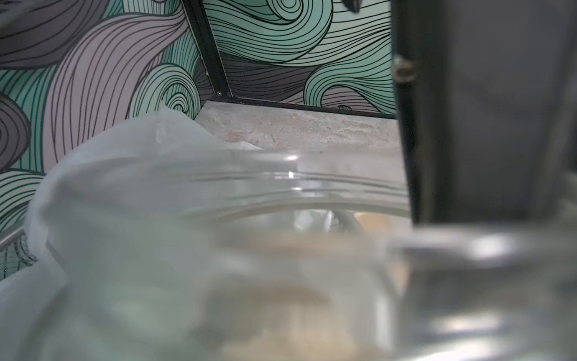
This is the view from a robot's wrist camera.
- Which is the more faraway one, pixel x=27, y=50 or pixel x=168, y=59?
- Pixel x=168, y=59
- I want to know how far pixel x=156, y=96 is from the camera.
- 628 millimeters
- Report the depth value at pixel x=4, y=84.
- 402 millimeters
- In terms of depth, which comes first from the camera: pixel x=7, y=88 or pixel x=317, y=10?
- Pixel x=7, y=88
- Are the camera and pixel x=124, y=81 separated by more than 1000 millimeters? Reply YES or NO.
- NO
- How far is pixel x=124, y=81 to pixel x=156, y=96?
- 73 millimeters
